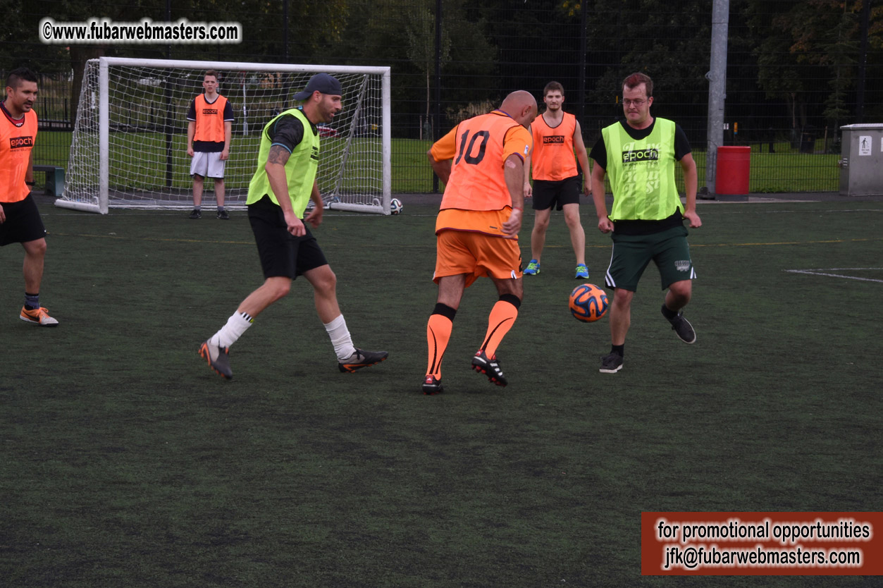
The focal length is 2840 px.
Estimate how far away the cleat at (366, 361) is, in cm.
1610.0
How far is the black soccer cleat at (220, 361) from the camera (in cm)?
1585.0
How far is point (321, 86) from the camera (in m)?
15.975
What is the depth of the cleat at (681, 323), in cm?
1640.0
